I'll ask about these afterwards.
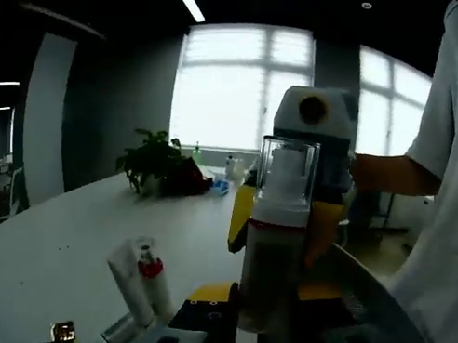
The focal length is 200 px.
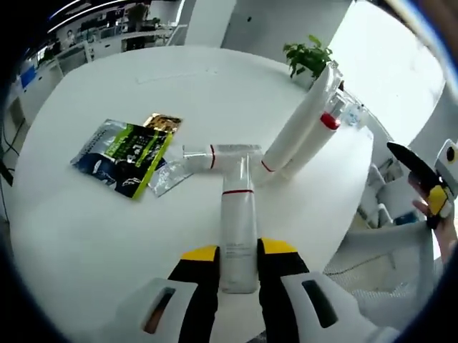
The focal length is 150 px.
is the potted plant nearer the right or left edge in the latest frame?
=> Right
